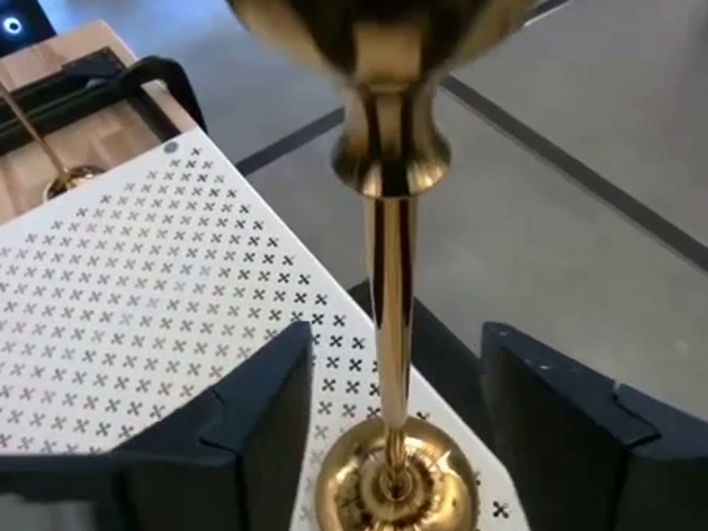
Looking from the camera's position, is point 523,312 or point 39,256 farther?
point 523,312

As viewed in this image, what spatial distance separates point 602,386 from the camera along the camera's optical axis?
0.073 metres

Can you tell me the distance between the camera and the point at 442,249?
1.467 metres

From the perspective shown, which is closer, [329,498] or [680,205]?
[329,498]

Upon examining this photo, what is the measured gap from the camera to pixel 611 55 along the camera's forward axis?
1.917 metres

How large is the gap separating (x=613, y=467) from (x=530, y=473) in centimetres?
2.4

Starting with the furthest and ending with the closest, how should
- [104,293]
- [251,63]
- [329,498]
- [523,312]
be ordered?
[251,63]
[523,312]
[104,293]
[329,498]

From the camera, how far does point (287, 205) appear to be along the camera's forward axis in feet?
5.225

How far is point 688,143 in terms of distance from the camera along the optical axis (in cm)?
163.4

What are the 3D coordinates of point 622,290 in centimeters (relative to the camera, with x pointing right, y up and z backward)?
(72.7, -6.8, -135.2)

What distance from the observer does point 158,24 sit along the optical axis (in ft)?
7.309

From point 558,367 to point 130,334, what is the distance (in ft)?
0.770

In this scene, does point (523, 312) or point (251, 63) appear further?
point (251, 63)

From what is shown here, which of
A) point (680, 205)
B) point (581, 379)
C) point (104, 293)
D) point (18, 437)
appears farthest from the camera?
point (680, 205)

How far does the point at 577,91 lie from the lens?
1813 mm

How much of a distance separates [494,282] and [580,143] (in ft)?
2.124

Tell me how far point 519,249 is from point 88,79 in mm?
1182

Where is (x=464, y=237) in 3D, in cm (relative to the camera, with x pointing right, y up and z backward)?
(32.6, 8.3, -148.7)

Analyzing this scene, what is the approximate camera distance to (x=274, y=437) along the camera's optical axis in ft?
0.239

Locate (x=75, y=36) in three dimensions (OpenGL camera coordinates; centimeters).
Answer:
(-36.1, 29.7, -65.4)

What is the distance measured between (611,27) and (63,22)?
2374 mm

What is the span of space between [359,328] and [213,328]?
7.5 cm

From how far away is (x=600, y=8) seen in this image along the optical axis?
2.091m
